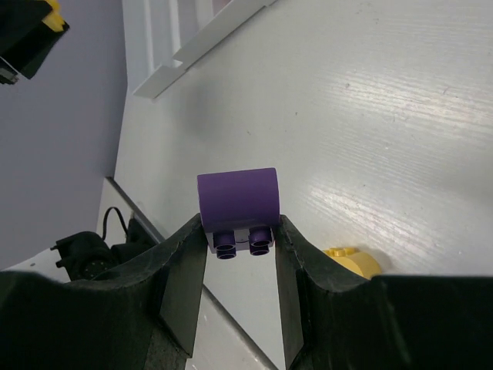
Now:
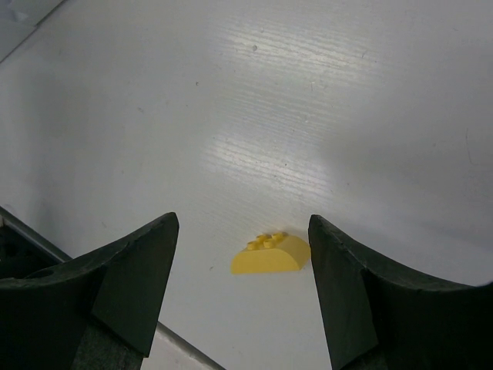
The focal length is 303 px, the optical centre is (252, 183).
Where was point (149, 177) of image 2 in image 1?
hidden
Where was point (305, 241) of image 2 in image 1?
[375, 259]
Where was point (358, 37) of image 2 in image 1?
[441, 76]
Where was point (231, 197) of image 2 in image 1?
[312, 211]
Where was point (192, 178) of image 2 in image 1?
[281, 192]
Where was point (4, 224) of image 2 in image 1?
[133, 217]
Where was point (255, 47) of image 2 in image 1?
[347, 85]
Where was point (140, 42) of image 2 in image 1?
[257, 81]
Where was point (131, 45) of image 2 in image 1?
[250, 82]
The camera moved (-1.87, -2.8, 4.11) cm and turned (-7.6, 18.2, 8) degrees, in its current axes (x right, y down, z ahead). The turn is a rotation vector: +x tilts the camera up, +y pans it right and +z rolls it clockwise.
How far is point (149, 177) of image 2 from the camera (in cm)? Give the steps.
Same point in image 1: hidden, so can't triangulate
Estimated depth ≈ 32.0 cm
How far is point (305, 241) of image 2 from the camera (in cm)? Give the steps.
Same point in image 1: (375, 259)
Lens distortion: small
Without the rotation = (375, 259) rotated by (7.6, -18.2, -8) degrees = (277, 204)
Disparity in y = 204 - 241 = -37 px
Pixels from centre = 204 - 183 = 21 px
Depth = (focal length · move down - pixels from centre · move ahead) / disparity = (303 · (-2.8) - 21 · 4.11) / (-37) = (-848.4 - 86.31) / (-37) = -934.71 / (-37) = 25.3 cm
